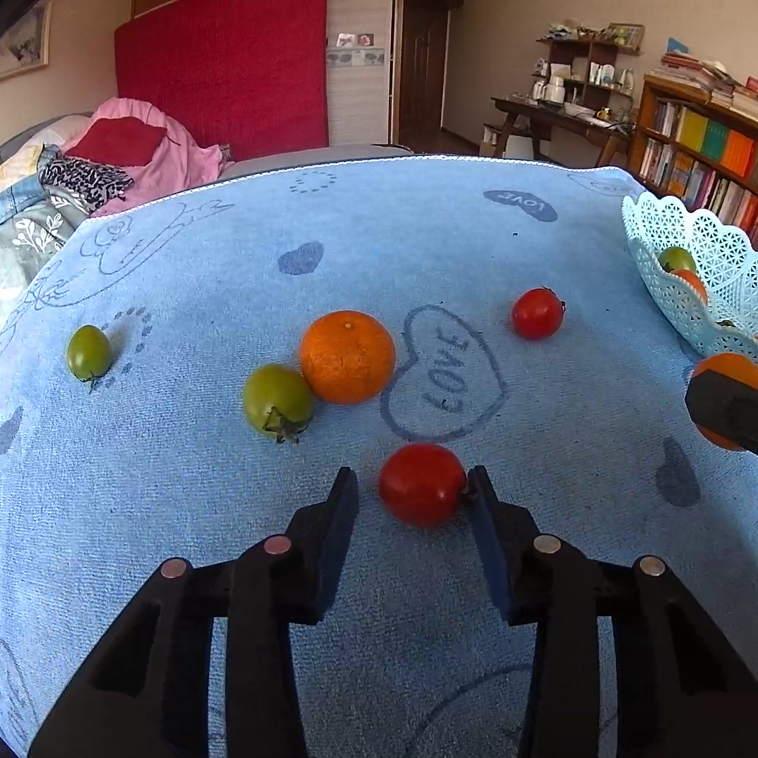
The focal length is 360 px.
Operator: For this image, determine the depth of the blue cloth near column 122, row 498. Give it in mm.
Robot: 108 millimetres
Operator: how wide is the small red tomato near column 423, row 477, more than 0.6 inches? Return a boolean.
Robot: true
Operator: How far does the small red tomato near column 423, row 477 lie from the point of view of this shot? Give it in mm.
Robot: 109 millimetres
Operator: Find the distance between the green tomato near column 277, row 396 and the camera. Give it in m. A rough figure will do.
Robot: 0.12 metres
